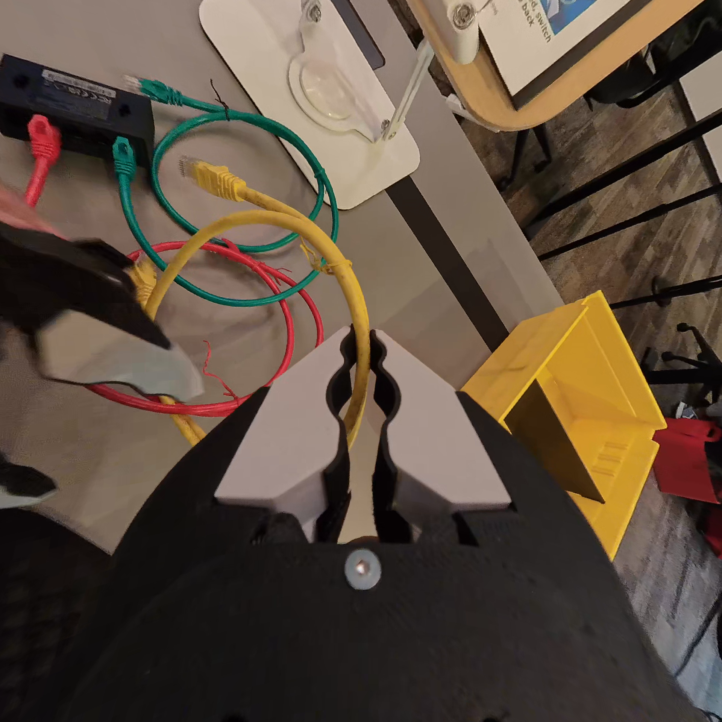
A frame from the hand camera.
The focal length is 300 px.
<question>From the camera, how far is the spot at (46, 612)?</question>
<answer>It's roughly 19.0 cm from the lens.</answer>
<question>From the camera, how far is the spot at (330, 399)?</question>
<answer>It's roughly 9.3 cm from the lens.</answer>
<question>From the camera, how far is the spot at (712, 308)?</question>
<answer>It's roughly 272.9 cm from the lens.</answer>
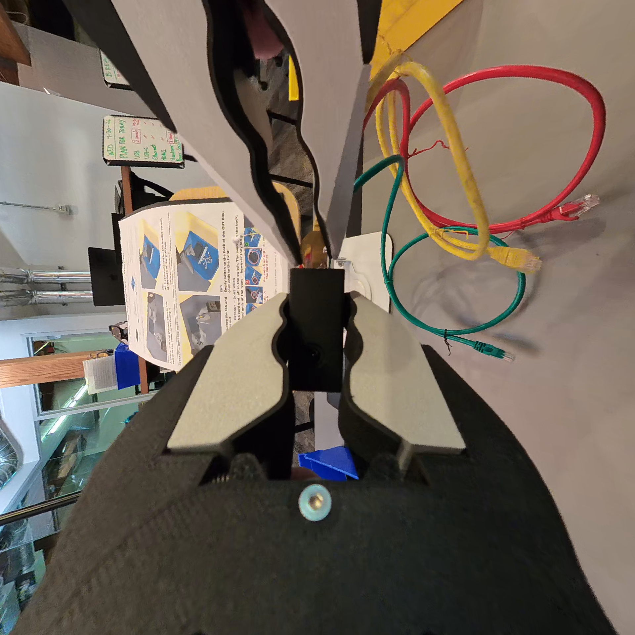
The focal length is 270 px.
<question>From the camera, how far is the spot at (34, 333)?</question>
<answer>It's roughly 296.3 cm from the lens.</answer>
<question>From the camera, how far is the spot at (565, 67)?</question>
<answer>It's roughly 24.2 cm from the lens.</answer>
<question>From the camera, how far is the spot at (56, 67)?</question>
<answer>It's roughly 464.2 cm from the lens.</answer>
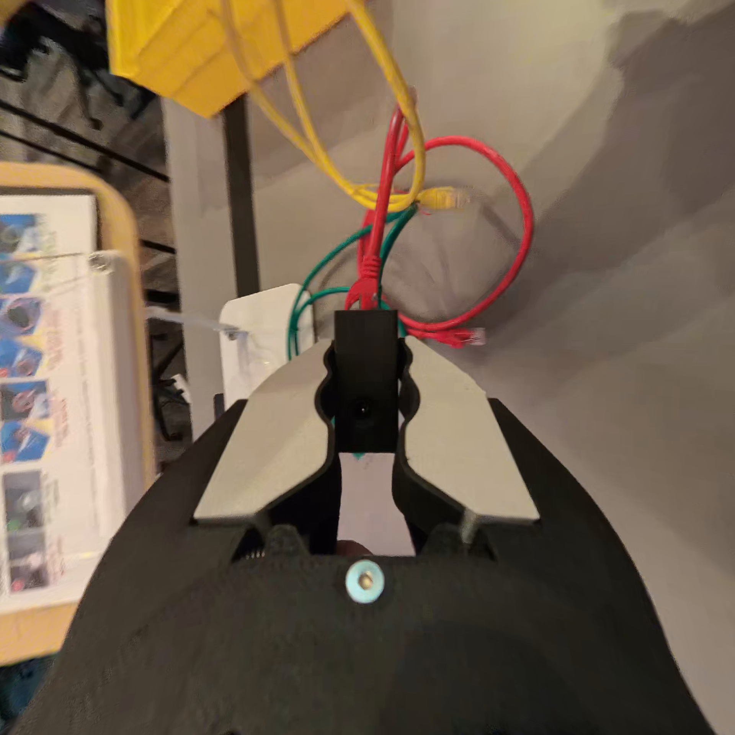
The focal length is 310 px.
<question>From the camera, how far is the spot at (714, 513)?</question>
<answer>It's roughly 18.5 cm from the lens.</answer>
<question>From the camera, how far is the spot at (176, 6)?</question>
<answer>It's roughly 28.0 cm from the lens.</answer>
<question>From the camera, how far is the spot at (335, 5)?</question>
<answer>It's roughly 29.3 cm from the lens.</answer>
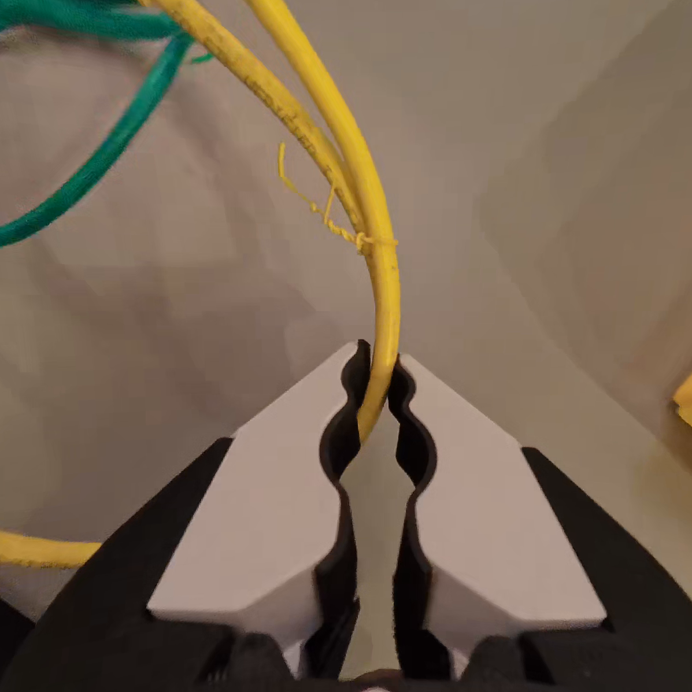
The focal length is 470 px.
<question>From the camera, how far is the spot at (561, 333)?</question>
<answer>It's roughly 20.1 cm from the lens.</answer>
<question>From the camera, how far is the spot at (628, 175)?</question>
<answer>It's roughly 22.2 cm from the lens.</answer>
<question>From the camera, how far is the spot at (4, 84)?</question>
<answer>It's roughly 22.9 cm from the lens.</answer>
